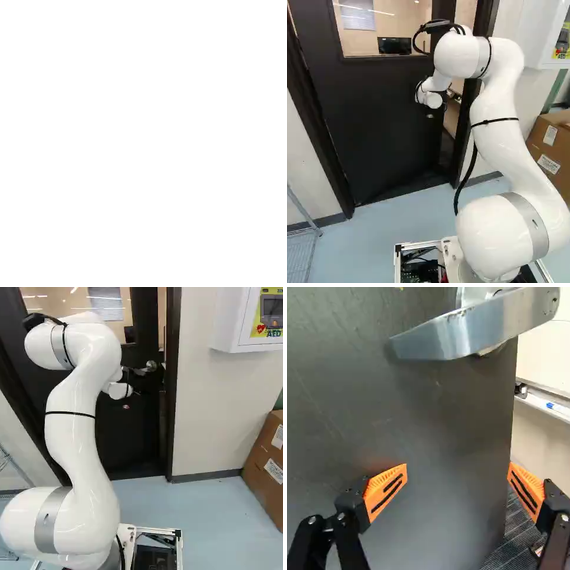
When point x=352, y=519 and point x=556, y=465 are compared by distance to the camera, the closer is point x=352, y=519.
From the camera's viewpoint, the closer of point x=322, y=537 and the blue-capped marker near x=564, y=411 is point x=322, y=537.
From the camera's viewpoint, the closer of point x=518, y=421 and point x=554, y=561 is point x=554, y=561.
Measured point to point, the blue-capped marker near x=564, y=411 and point x=517, y=469 are 19.7 in apart.
The distance from point x=352, y=519 to point x=554, y=561 is 5.3 in.
